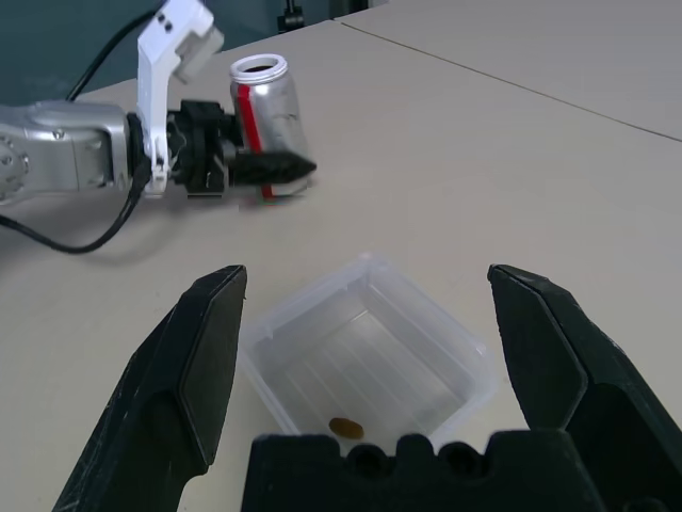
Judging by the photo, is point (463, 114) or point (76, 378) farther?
point (463, 114)

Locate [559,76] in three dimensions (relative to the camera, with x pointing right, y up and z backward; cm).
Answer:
(30.4, 24.0, -55.5)

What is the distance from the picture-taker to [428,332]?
265 mm

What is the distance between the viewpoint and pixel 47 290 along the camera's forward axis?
1.149 feet

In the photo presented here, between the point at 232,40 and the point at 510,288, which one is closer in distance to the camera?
the point at 510,288

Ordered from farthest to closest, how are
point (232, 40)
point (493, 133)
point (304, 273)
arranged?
point (232, 40) → point (493, 133) → point (304, 273)

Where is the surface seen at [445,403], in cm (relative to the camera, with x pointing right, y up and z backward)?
(6.4, -8.5, -23.8)

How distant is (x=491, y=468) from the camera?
0.06 meters

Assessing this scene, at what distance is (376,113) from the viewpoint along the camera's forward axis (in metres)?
0.55

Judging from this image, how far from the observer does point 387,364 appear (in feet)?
0.87

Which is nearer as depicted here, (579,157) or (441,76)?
(579,157)

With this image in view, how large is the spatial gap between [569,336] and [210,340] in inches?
2.93

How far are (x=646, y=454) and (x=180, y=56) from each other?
0.31 m

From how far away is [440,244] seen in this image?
1.133 feet

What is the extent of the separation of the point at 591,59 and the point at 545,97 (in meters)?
0.14

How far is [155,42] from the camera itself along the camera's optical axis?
277mm

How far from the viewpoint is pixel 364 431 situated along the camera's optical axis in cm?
23.2

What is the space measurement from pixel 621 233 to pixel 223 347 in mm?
351

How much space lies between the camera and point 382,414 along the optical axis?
0.24m

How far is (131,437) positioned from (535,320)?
8.4 cm

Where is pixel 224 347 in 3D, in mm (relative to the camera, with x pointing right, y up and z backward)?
(-26, -22, -99)

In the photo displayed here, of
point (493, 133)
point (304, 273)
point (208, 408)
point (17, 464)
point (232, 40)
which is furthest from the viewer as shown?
point (232, 40)

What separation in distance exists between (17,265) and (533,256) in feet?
1.47
